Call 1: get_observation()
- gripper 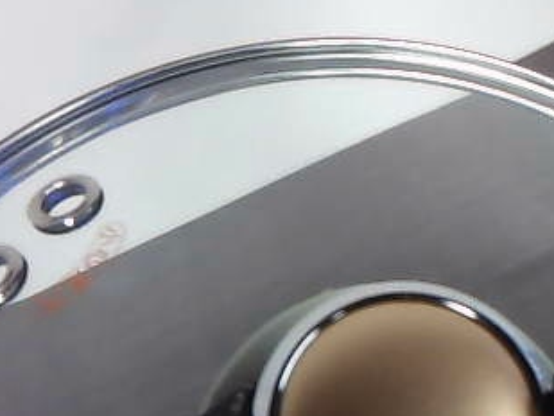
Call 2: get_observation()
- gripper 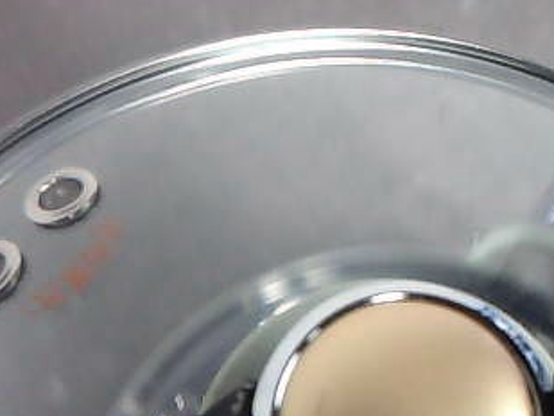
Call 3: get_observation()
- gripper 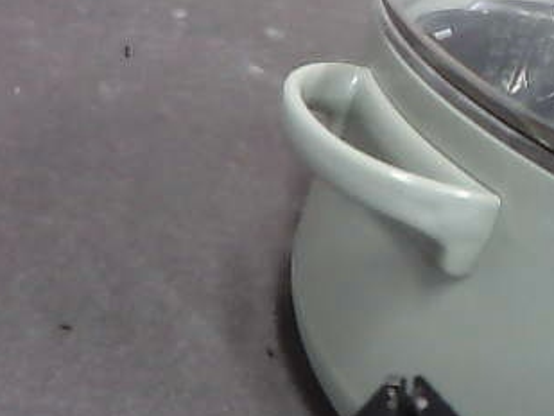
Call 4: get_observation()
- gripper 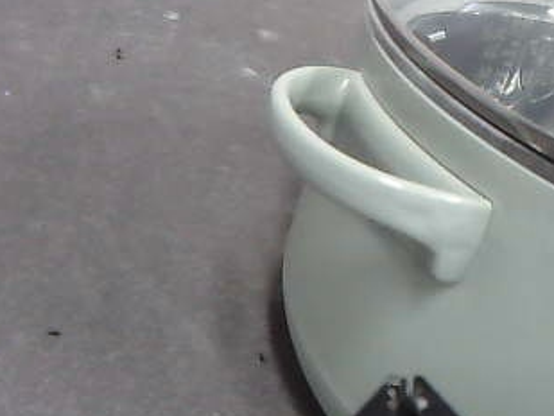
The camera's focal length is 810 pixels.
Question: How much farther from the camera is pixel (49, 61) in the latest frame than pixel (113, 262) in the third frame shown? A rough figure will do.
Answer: 14 cm.

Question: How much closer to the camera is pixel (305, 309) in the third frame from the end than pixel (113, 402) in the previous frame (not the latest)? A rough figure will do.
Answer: 15 cm.

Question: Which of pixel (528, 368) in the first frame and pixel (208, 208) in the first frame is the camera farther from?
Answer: Pixel (208, 208) in the first frame.

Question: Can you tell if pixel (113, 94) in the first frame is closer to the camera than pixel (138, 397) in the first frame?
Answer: Yes.

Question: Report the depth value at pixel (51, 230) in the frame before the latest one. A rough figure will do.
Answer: 35 cm.

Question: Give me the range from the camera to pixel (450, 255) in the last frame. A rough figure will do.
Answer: 20 cm.

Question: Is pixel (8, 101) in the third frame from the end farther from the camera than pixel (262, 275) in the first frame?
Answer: No.

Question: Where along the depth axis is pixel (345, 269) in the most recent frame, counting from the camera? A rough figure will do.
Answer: 24 cm.

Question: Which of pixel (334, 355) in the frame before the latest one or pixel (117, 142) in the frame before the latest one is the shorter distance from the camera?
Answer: Pixel (334, 355) in the frame before the latest one.

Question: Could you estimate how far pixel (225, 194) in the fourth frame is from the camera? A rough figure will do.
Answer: 40 cm.

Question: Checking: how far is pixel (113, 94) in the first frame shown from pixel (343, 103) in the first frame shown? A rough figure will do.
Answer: 52 cm.

